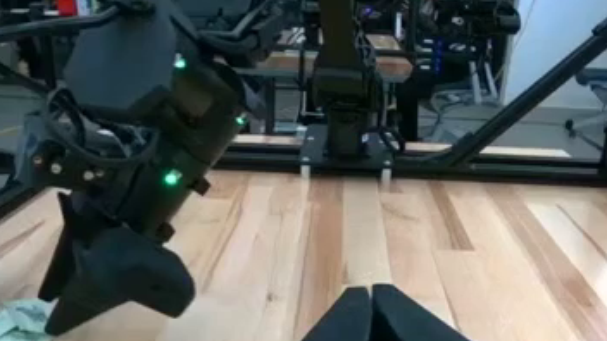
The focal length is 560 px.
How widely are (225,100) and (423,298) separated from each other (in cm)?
23.8

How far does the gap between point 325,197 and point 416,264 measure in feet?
0.633

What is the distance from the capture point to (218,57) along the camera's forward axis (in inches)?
14.55

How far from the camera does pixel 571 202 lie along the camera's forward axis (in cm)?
70.0

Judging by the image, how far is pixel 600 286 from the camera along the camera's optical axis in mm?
495

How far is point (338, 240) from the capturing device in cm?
57.0

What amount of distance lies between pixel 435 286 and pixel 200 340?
0.692 feet

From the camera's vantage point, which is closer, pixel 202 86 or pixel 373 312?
pixel 373 312

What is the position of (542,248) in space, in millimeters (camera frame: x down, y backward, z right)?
(82, -568, 250)

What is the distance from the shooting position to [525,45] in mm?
4515

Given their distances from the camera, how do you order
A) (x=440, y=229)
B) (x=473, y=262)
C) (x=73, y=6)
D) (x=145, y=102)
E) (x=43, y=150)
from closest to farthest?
(x=145, y=102) → (x=43, y=150) → (x=473, y=262) → (x=440, y=229) → (x=73, y=6)

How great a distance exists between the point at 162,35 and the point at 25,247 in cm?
32.5

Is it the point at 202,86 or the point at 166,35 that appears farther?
the point at 202,86

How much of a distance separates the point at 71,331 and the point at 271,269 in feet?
0.579

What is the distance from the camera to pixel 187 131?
0.358 m

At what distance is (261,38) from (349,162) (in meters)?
0.405

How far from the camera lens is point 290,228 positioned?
59.6cm

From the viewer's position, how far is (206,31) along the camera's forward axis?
1.195 ft

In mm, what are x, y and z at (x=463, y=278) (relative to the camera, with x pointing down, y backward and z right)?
(99, -501, 147)

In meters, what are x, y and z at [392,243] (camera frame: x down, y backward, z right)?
(0.076, -0.570, 0.092)

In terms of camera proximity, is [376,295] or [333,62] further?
[333,62]

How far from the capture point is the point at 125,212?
371 mm

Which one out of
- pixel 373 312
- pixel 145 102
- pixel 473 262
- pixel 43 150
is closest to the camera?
pixel 373 312
